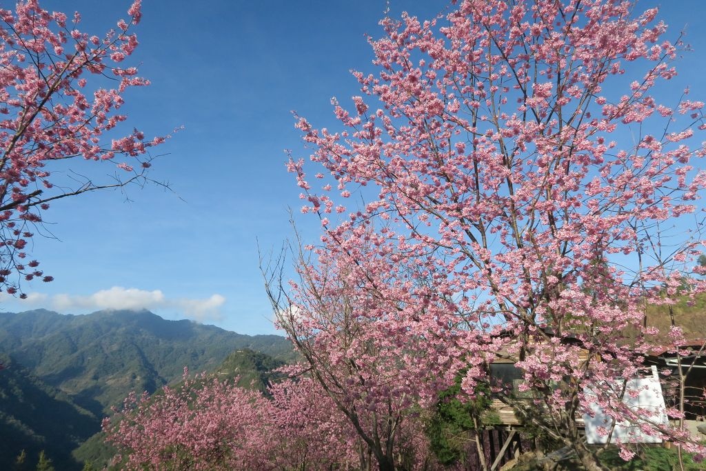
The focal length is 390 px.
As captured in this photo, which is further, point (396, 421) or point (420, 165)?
point (396, 421)

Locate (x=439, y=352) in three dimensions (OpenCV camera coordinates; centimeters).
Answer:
(182, 247, 827)

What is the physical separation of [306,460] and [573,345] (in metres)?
16.4

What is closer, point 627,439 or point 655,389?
point 627,439

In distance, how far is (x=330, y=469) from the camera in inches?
888

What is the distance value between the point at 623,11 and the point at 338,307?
984cm

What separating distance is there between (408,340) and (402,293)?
63.4 inches

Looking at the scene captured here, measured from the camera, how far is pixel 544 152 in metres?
7.30

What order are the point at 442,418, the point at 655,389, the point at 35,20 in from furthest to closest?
the point at 442,418, the point at 655,389, the point at 35,20

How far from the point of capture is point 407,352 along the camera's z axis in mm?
11969

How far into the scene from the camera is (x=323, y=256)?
14.7 m

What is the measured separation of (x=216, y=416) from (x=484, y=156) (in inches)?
840

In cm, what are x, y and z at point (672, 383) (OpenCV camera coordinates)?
(823, 382, 1012)

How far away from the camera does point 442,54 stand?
8992 mm

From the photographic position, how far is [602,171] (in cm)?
750

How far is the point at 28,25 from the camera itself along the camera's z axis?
652cm

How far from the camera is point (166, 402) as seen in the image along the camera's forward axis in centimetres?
2389

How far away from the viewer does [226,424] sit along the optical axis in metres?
22.4

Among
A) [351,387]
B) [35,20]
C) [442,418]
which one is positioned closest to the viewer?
[35,20]

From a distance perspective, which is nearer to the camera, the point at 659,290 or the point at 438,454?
the point at 659,290

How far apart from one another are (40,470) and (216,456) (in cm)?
3769

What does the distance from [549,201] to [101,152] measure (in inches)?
329

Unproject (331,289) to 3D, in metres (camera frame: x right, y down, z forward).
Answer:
(-0.66, 1.70, 12.27)
